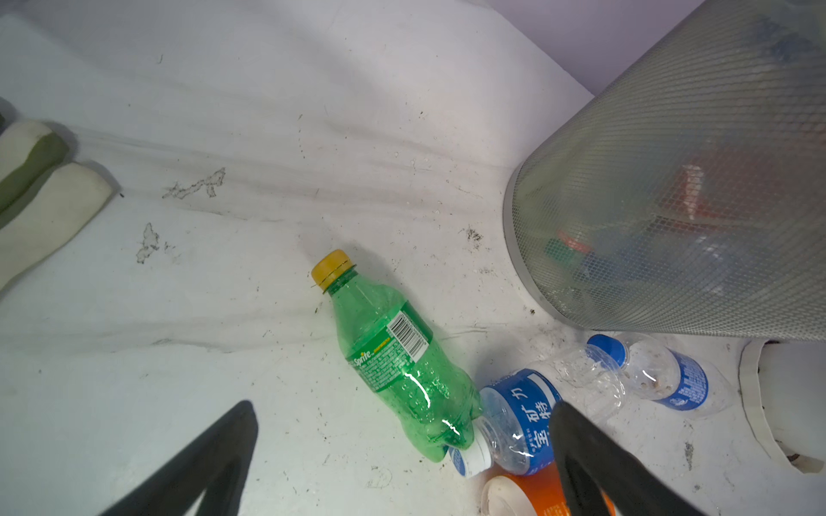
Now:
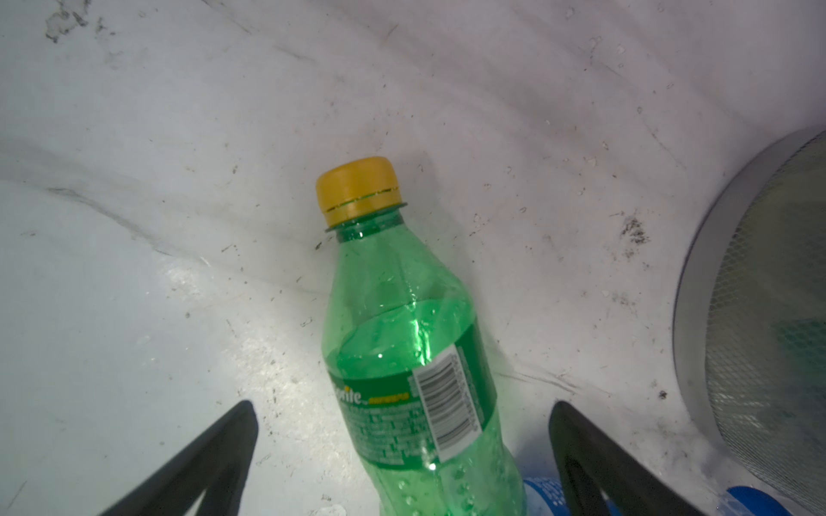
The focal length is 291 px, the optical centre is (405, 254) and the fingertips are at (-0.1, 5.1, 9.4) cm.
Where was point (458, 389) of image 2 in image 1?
[409, 328]
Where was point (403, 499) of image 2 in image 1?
[408, 396]
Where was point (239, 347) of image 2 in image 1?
[289, 389]
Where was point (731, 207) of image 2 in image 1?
[507, 205]
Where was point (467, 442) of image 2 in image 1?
[423, 350]
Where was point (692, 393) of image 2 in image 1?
[544, 303]
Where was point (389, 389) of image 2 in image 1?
[380, 340]
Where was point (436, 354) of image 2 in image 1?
[394, 316]
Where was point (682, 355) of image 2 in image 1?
[528, 285]
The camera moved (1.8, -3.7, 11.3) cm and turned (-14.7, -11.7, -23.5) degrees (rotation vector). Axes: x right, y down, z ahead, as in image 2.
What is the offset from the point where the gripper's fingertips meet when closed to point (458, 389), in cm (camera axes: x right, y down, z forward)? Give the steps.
In image 1: (409, 328)
Lens distortion: small
Corrected for the turn = (409, 328) rotated by (14.7, 11.7, 23.5) degrees = (452, 262)
Shift in y = 262 - 389 = -127 px
Pixels from centre = 262 - 254 = 8 px
Depth = (focal length * move down - pixels from centre * move ahead) / shift = (291 * (-3.7) - 8 * 11.3) / (-127) = (-1076.7 - 90.4) / (-127) = -1167.1 / (-127) = 9.2 cm
Right of the camera ~ 1.7 cm
Down from the camera ~ 4.0 cm
Offset = (right, down, depth) - fingertips = (1.7, 4.0, 9.2) - (-0.1, 5.1, 9.4) = (1.8, -1.1, -0.2) cm
If I closed now, would that point be between the fingertips? maybe
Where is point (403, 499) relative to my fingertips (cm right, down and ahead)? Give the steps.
In image 1: (408, 396)
Lens distortion: small
Corrected for the turn = (408, 396) rotated by (14.7, 11.7, 23.5) degrees = (426, 316)
Shift in y = 316 - 499 = -183 px
Pixels from centre = 316 - 254 = 62 px
Depth = (focal length * move down - pixels from centre * move ahead) / shift = (291 * (-3.7) - 62 * 11.3) / (-183) = (-1076.7 - 700.6) / (-183) = -1777.3 / (-183) = 9.7 cm
Right of the camera ~ 0.0 cm
Down from the camera ~ 7.7 cm
Offset = (right, down, depth) - fingertips = (0.0, 7.7, 9.7) - (-0.1, 5.1, 9.4) = (0.1, 2.6, 0.3) cm
If I closed now, would that point be between the fingertips? no
